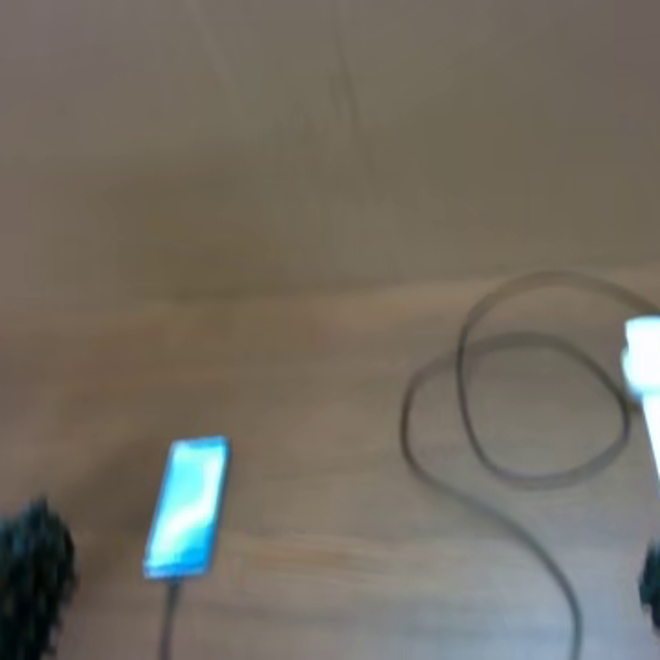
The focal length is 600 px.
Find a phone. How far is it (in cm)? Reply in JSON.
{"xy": [182, 538], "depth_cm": 65.8}
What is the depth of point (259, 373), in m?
0.81
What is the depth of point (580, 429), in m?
0.64
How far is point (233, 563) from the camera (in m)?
0.63
